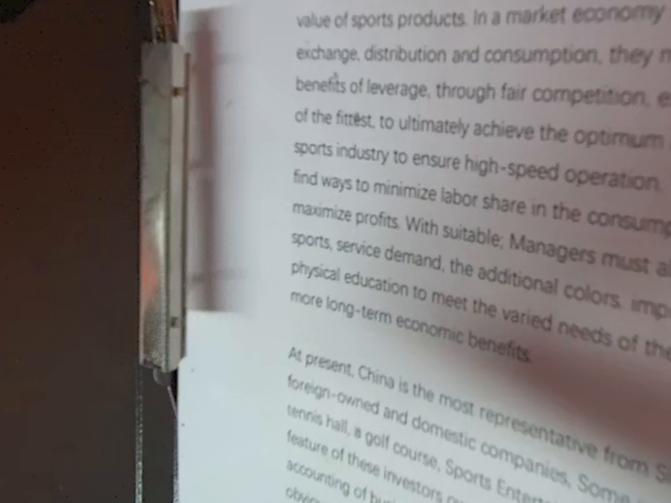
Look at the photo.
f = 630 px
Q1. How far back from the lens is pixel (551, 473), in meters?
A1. 0.115 m

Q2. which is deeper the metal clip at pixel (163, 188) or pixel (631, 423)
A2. the metal clip at pixel (163, 188)

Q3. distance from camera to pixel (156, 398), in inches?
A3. 7.9 in

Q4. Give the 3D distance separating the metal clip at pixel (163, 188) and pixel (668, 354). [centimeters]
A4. 11.0 cm

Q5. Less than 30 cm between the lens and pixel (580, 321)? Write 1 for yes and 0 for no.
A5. 1

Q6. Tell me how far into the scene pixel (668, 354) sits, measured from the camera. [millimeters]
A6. 98 mm

